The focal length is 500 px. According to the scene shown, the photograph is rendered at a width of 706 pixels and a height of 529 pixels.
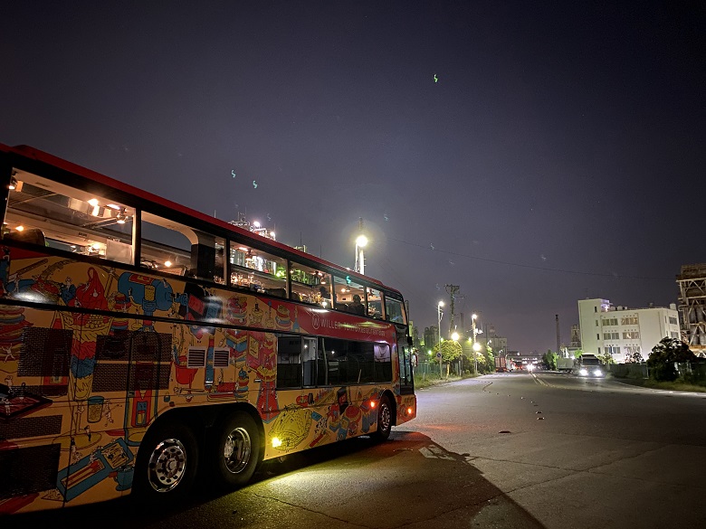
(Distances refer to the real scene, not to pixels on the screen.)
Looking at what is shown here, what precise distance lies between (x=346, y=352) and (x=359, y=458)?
83.0 inches

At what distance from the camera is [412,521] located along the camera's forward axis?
5598 millimetres

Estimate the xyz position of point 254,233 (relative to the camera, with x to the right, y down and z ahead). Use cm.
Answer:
(-171, -54, 877)

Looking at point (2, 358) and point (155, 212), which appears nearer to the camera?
point (2, 358)

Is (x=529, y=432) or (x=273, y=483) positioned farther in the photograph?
(x=529, y=432)

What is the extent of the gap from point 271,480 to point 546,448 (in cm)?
559

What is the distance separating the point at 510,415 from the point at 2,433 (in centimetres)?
1474

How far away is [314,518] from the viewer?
18.9 feet

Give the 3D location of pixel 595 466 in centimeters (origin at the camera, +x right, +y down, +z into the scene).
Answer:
(405, 338, 844)

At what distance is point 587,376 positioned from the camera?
193 ft

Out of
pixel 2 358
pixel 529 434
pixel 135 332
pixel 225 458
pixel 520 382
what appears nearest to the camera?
pixel 2 358

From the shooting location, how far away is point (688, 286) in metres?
55.9

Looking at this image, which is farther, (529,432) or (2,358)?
(529,432)

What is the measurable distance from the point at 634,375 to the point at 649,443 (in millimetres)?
44837

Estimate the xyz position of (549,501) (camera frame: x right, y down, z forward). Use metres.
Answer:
(2.47, 2.98, 6.33)

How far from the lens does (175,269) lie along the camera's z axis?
23.2ft

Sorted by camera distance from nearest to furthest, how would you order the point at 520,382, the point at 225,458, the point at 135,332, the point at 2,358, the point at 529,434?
the point at 2,358
the point at 135,332
the point at 225,458
the point at 529,434
the point at 520,382

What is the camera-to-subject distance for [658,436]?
11.6 meters

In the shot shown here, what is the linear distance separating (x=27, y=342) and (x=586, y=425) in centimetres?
1336

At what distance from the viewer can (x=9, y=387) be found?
4.79 meters

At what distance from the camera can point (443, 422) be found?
48.3ft

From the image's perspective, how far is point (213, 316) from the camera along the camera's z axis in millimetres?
7223

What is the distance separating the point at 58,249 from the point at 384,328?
28.2ft
